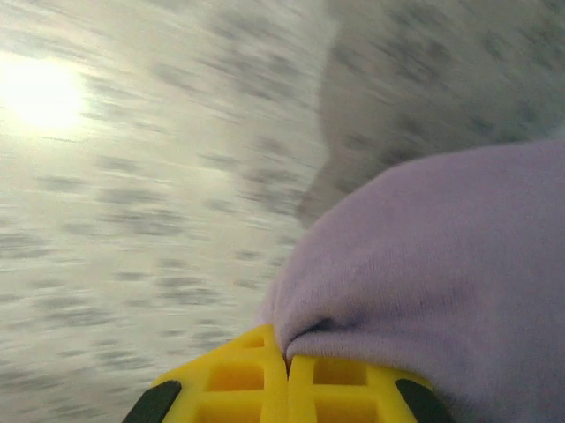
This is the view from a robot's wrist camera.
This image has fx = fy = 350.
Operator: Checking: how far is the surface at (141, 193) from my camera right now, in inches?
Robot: Approx. 8.1 in
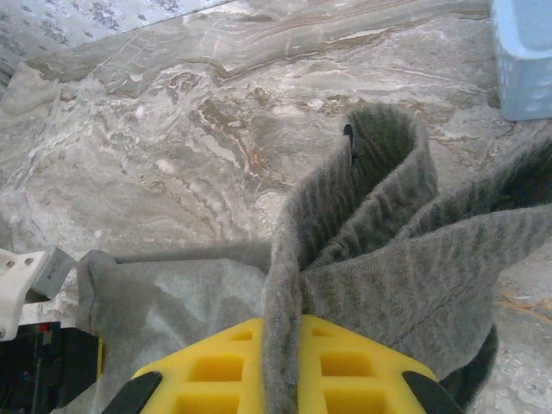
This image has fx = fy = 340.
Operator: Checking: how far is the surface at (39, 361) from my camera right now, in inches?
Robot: Approx. 9.1 in
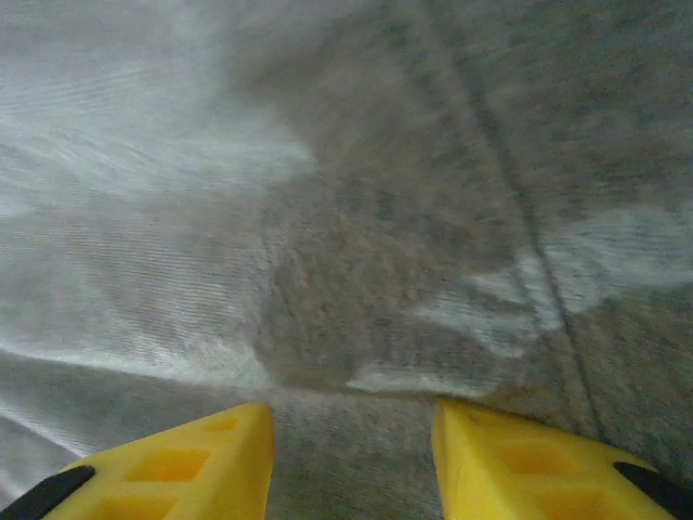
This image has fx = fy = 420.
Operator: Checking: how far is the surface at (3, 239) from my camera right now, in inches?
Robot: Approx. 5.9 in
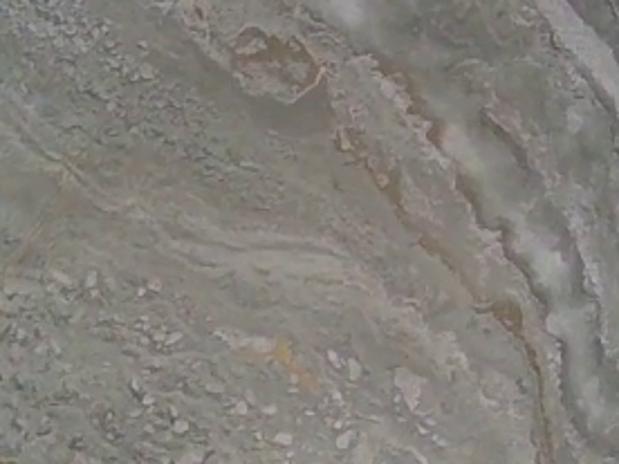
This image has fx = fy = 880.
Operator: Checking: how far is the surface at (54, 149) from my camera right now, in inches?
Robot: Approx. 7.5 in
